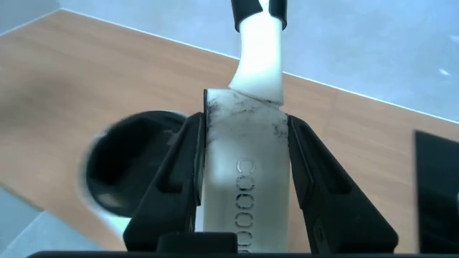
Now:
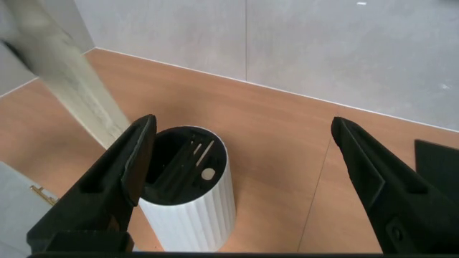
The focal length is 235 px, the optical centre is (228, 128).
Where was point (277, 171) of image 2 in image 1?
hidden
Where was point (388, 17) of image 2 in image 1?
out of view
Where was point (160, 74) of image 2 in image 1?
[138, 44]
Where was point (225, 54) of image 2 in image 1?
[213, 25]
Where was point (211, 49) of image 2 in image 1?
[197, 17]
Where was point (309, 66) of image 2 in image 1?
[308, 43]
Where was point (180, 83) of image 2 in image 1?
[161, 56]
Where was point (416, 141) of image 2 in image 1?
[415, 131]
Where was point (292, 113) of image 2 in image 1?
[285, 96]
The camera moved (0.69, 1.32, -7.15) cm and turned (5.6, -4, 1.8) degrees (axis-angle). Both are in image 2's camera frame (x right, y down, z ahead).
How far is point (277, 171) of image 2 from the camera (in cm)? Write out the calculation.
In image 1: hidden, so can't triangulate
Estimated depth ≈ 57.5 cm
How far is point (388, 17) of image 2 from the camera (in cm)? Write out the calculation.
In image 1: out of view, so can't triangulate
Estimated depth ≈ 49.7 cm
